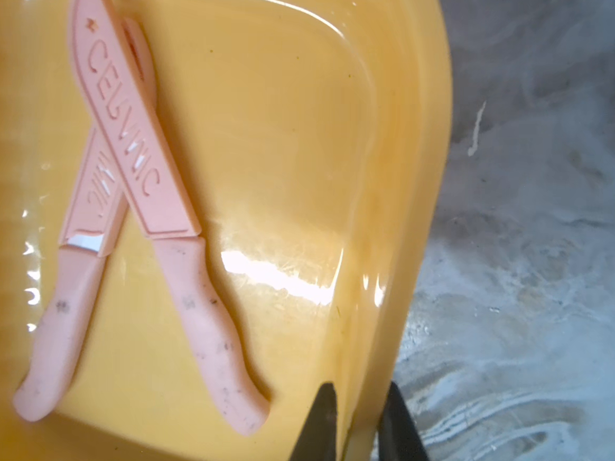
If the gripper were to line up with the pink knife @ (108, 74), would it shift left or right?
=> left
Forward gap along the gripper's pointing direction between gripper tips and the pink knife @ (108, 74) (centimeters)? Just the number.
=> 6.0
